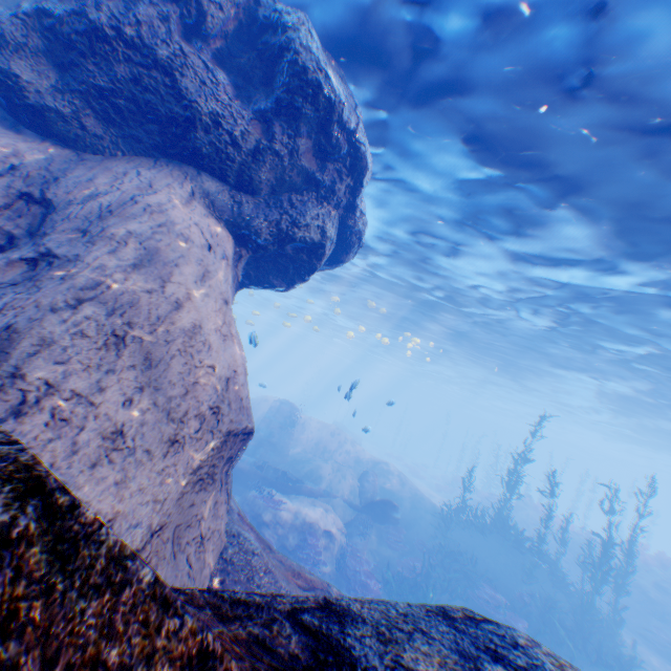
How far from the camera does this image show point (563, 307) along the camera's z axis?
14.2 m

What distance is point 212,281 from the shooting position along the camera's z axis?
5.32 m

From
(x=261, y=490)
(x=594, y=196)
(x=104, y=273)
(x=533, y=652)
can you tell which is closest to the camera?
(x=533, y=652)

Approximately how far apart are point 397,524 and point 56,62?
20.4 meters

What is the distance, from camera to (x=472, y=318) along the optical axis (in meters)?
19.8

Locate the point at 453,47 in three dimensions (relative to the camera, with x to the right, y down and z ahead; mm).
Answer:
(2181, -5321, 6203)

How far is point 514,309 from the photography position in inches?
645

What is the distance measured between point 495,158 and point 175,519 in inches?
384

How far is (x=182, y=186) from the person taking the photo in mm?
5641

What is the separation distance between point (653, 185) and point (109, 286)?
416 inches

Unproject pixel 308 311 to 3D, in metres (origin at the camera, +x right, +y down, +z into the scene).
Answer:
(-3.12, -2.75, 39.12)

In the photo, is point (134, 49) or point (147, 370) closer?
point (147, 370)

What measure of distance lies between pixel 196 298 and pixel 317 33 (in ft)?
20.5

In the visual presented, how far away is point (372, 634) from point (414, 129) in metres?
9.53

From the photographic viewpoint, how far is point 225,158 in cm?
582

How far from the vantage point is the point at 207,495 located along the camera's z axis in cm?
468

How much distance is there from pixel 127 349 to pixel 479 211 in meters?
10.2

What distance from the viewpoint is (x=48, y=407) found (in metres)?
3.37

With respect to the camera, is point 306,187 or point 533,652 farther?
point 306,187

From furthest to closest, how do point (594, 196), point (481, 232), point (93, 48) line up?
point (481, 232)
point (594, 196)
point (93, 48)

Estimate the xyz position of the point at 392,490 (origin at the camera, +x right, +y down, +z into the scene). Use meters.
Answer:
(3.38, 9.15, 19.86)

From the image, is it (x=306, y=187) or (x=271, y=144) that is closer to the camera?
(x=271, y=144)

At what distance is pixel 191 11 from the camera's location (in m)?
5.16
